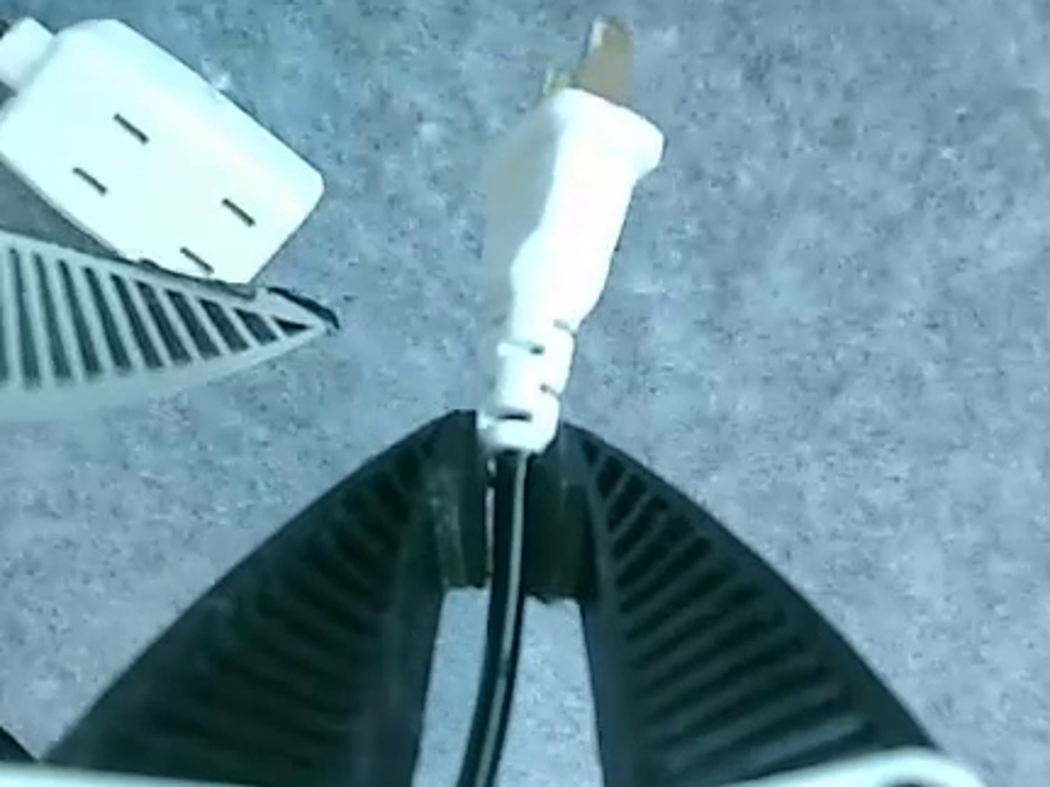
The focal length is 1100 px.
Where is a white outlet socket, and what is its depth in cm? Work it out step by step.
Location: (154, 144)
Endpoints: (75, 225), (196, 73)
Size in the image = sqrt((196 - 75)**2 + (225 - 73)**2) = 194 px
True size ~ 3.3 cm
Depth = focal length * true size / size in the image = 1100 * 3.3 / 194 = 18.7 cm
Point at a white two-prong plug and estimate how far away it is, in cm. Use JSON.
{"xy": [566, 191], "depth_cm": 12.3}
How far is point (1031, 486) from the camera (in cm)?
23.0
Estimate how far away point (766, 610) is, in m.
0.096
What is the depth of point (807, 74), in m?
0.203
